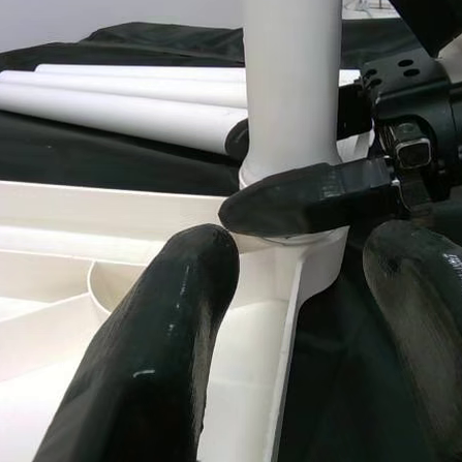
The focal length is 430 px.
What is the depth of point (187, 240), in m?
0.09
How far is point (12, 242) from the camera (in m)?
0.23
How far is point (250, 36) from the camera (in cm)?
14.7
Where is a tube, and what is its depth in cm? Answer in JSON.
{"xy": [290, 2], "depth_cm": 13.4}
